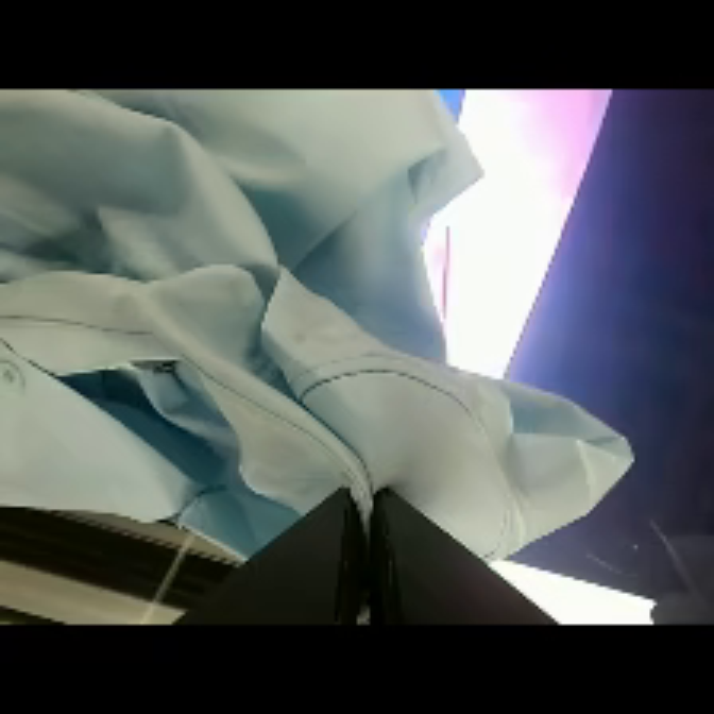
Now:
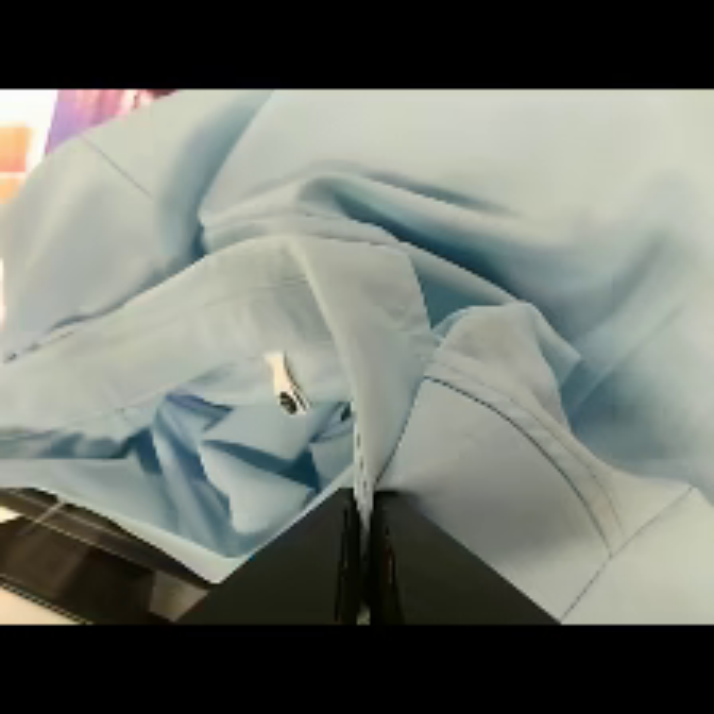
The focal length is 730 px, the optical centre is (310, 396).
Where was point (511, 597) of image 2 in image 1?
on the gripper
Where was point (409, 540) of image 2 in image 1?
on the gripper
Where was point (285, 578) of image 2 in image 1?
on the gripper
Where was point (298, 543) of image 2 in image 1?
on the gripper
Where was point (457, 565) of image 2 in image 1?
on the gripper
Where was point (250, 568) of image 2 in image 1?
on the gripper
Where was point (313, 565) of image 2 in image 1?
on the gripper
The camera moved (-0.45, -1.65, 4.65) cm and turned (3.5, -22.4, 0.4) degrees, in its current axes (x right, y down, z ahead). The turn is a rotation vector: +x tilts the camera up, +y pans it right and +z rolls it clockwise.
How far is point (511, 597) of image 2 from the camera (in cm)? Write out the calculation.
In image 1: it moves with the camera, so can't triangulate
Depth ≈ 11.2 cm
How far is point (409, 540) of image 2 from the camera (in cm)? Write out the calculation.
In image 1: it moves with the camera, so can't triangulate
Depth ≈ 13.7 cm
